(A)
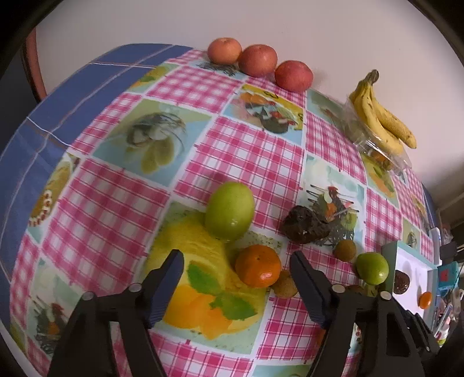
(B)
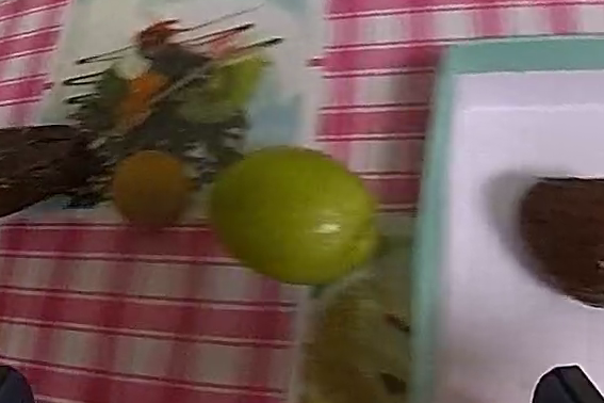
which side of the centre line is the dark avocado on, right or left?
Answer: left
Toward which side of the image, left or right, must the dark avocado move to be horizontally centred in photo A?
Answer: left
